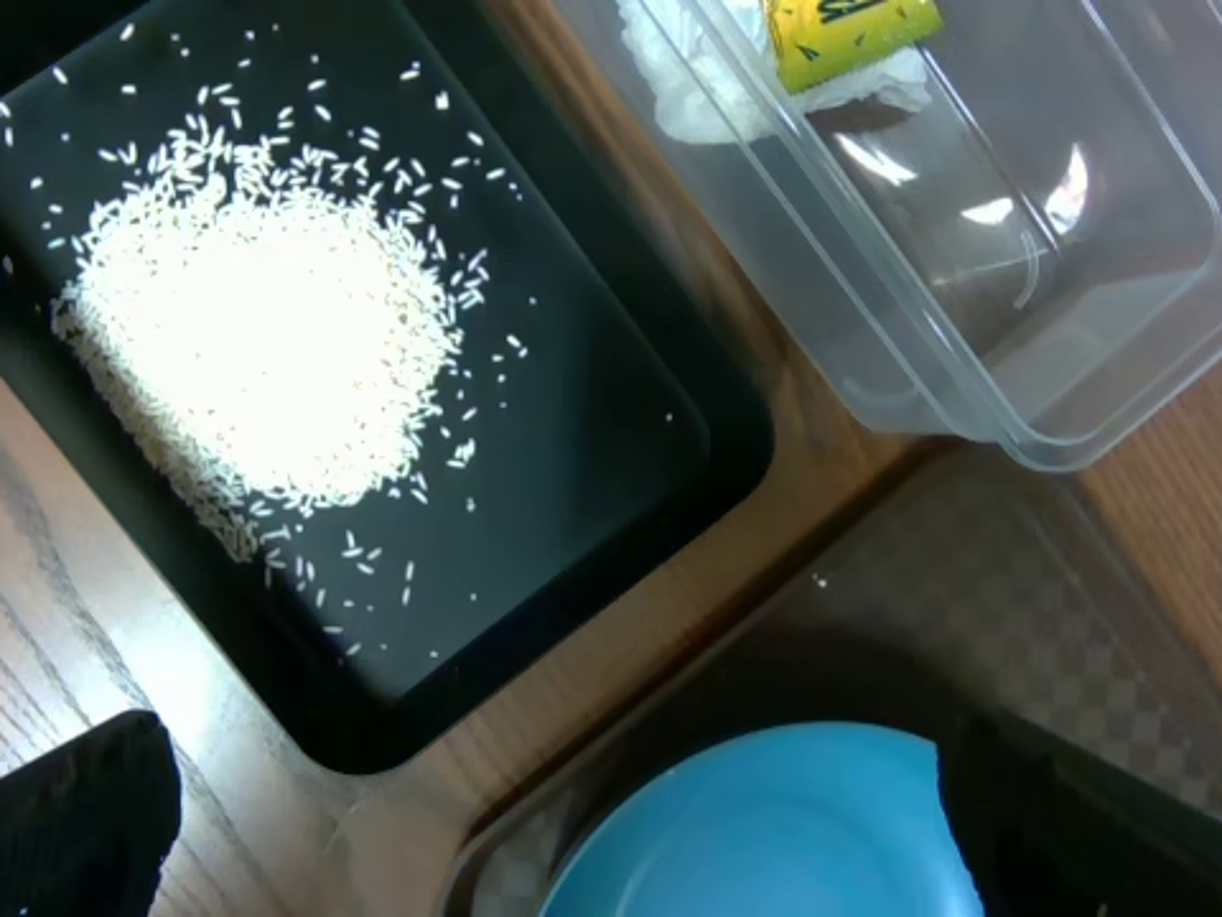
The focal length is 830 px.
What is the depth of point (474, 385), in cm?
30.0
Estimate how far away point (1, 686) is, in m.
0.28
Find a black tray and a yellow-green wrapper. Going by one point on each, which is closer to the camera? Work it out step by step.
Black tray: at (630, 441), depth ≈ 30.9 cm
Yellow-green wrapper: at (838, 36), depth ≈ 27.8 cm
Comparison: 27.8 < 30.9
Answer: yellow-green wrapper
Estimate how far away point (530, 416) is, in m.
0.30
